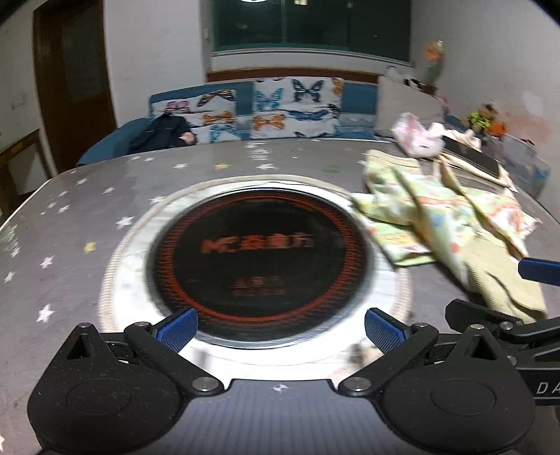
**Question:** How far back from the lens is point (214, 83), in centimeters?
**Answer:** I'd say 169.4 centimeters.

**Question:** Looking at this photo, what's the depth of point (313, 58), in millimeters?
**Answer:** Its depth is about 1960 millimeters.

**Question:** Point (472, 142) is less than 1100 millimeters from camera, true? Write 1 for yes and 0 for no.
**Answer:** 1

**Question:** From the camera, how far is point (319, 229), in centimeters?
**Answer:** Point (319, 229) sits about 28.6 centimeters away.

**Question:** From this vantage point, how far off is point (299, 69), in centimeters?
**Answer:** The camera is 178.7 centimeters from point (299, 69).

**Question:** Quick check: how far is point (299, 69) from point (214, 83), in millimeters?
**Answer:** About 699 millimeters apart.

